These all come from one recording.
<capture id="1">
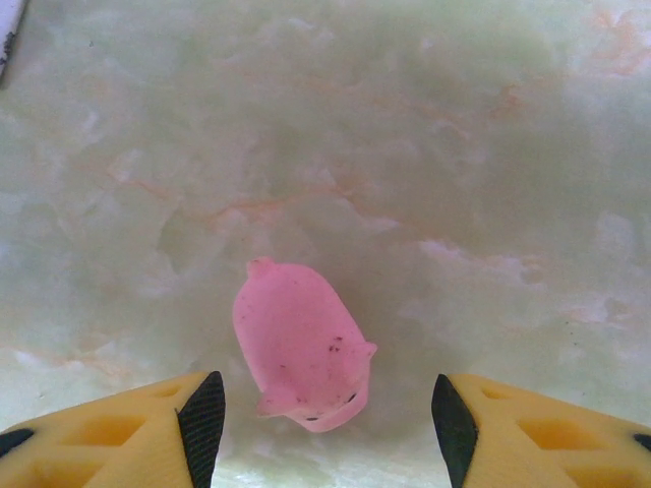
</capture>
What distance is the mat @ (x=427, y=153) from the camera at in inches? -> Close to 5.3 inches.
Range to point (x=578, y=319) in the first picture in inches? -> Depth: 5.0 inches.
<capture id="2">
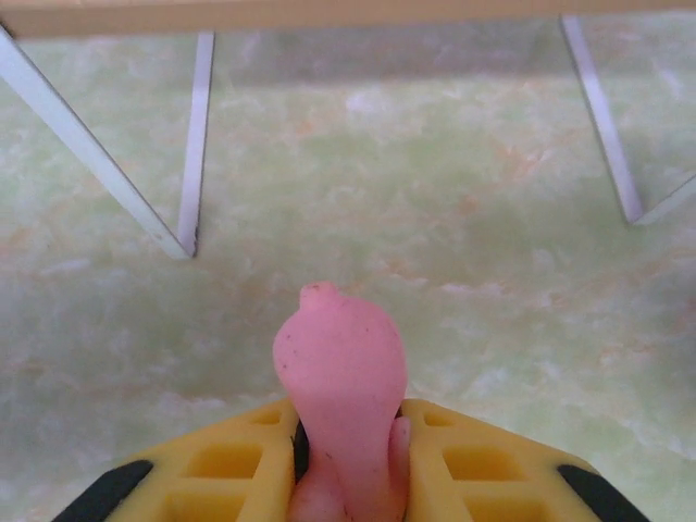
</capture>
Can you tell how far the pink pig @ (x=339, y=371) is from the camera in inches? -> Approximately 3.0 inches.
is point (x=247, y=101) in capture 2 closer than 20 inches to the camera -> yes
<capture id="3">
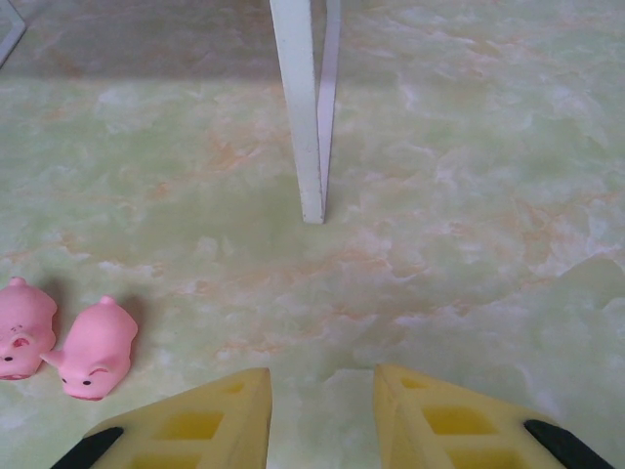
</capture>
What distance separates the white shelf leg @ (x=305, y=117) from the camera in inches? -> It's 6.0 inches away.
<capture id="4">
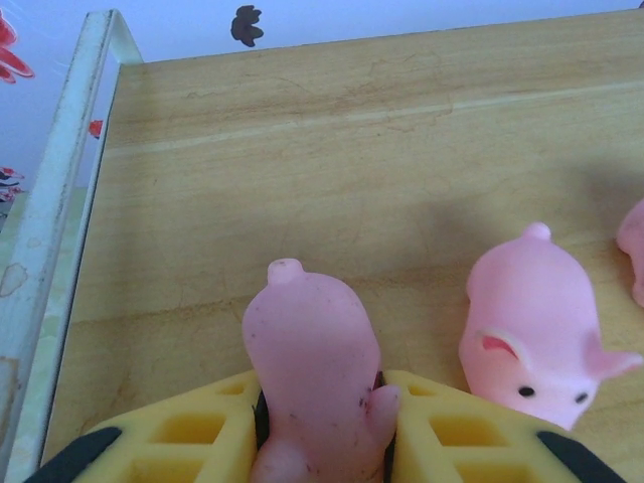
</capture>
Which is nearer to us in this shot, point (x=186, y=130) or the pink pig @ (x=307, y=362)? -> It's the pink pig @ (x=307, y=362).
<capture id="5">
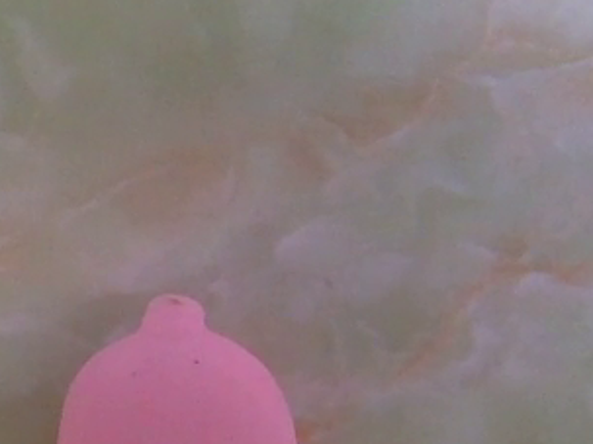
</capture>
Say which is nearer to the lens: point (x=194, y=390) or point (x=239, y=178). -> It looks like point (x=194, y=390) is nearer.
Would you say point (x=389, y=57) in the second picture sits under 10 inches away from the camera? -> no
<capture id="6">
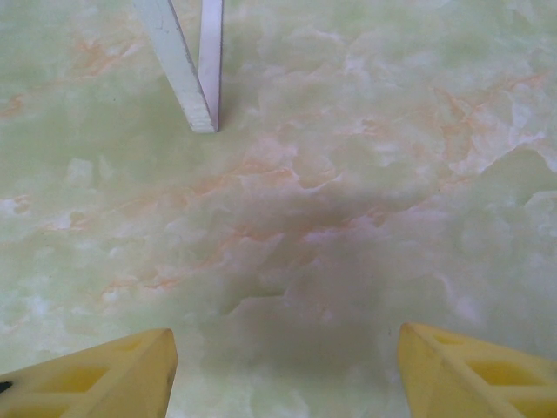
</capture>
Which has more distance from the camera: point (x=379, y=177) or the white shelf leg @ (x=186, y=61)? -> Point (x=379, y=177) is more distant.
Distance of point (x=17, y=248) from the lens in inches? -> The depth is 6.3 inches.
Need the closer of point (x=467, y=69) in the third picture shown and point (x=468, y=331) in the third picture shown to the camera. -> Looks like point (x=468, y=331) in the third picture shown.
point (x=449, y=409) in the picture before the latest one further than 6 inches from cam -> no
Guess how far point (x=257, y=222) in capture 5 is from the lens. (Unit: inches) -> It's about 4.5 inches away.
